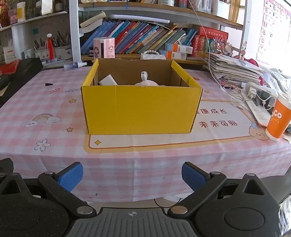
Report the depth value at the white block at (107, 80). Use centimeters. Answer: Its depth is about 45.6 cm.
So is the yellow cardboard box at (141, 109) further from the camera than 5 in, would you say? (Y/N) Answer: Y
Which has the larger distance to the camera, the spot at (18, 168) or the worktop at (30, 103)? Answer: Probably the worktop at (30, 103).
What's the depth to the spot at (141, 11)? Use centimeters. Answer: Approximately 74.6 cm.
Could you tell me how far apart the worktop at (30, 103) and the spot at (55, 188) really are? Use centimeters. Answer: The distance is about 50.7 cm.
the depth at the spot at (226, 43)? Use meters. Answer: The spot at (226, 43) sits about 0.812 m away.
